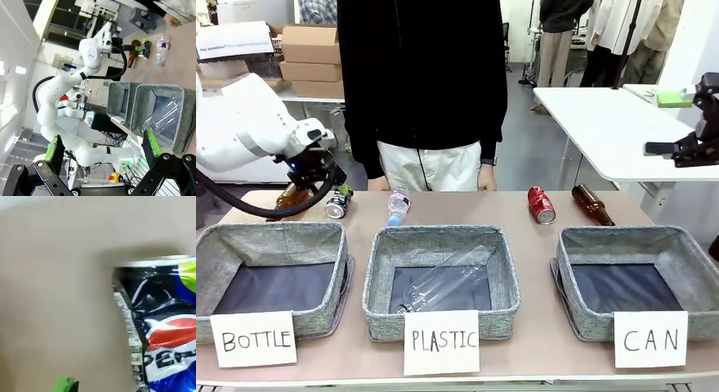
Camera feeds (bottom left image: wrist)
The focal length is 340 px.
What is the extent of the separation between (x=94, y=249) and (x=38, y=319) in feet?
0.163

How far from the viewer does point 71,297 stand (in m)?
0.185

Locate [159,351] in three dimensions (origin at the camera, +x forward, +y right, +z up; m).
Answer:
(0.149, 0.028, -0.026)

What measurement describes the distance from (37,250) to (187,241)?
8.4 cm

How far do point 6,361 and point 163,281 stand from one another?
0.338 feet

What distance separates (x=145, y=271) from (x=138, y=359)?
0.043m

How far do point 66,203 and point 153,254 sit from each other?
2.19 inches

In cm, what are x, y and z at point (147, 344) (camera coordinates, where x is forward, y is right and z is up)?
(14.9, 2.2, -2.3)

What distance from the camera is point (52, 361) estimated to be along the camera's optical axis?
0.188m

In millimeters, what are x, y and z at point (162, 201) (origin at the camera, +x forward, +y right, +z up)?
(181, 35, 52)

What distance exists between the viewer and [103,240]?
0.182 m

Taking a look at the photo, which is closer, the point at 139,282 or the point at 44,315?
the point at 139,282

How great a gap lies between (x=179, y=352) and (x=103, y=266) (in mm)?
64

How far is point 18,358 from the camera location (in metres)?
0.187

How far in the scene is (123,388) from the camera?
19.3 centimetres

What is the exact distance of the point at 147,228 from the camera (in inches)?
7.19

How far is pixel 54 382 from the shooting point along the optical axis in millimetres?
190

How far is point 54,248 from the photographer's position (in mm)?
181

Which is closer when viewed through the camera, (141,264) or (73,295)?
(141,264)

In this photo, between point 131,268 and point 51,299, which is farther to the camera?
point 51,299

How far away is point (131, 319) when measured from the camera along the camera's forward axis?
5.93 inches
